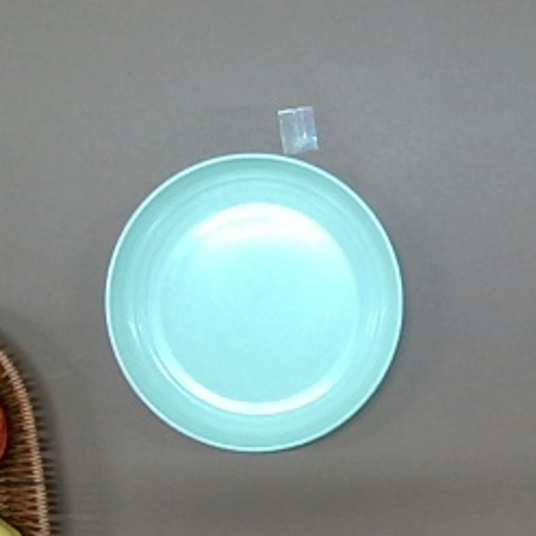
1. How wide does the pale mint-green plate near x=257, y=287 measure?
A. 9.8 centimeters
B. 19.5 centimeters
B
